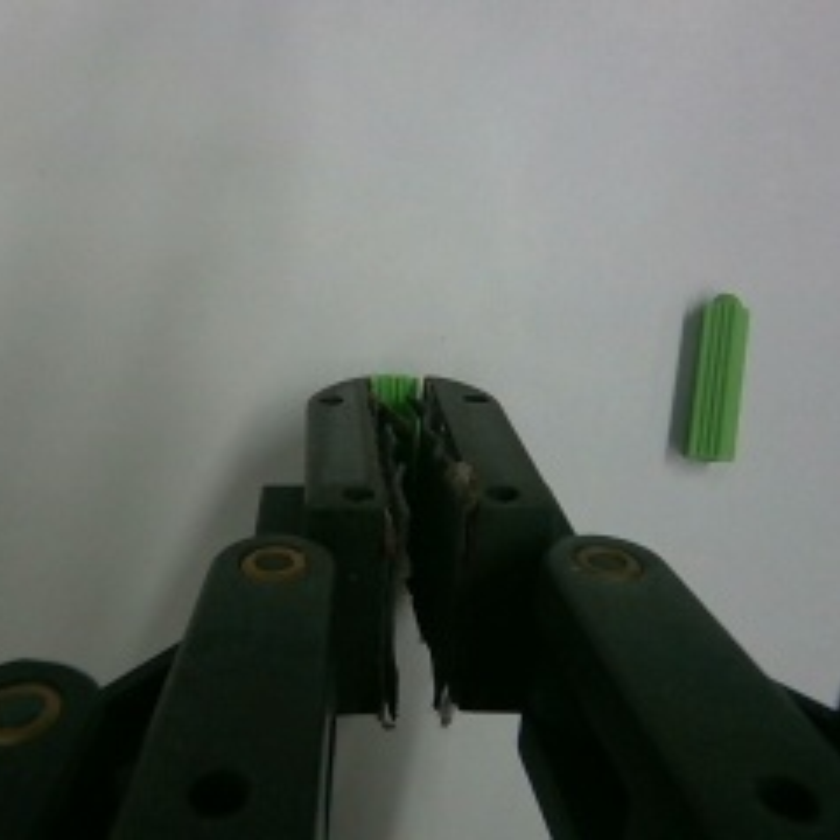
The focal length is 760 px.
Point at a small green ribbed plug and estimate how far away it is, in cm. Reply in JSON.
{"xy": [726, 316], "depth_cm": 11.9}
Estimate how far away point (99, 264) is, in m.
0.118
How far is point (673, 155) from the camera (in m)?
0.125
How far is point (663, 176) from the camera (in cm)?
12.4
